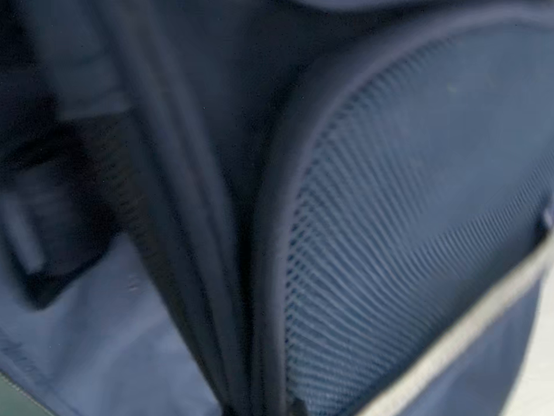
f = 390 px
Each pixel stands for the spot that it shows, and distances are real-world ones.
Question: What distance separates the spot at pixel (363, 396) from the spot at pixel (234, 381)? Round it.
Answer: 0.05 metres.

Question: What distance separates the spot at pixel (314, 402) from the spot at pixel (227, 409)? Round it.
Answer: 0.03 metres.

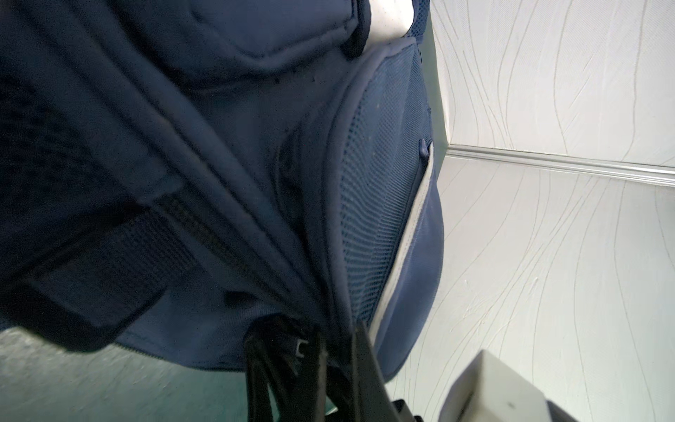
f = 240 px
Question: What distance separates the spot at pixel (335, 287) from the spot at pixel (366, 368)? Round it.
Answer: 0.03 metres.

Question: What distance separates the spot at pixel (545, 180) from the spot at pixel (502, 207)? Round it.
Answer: 0.13 metres.

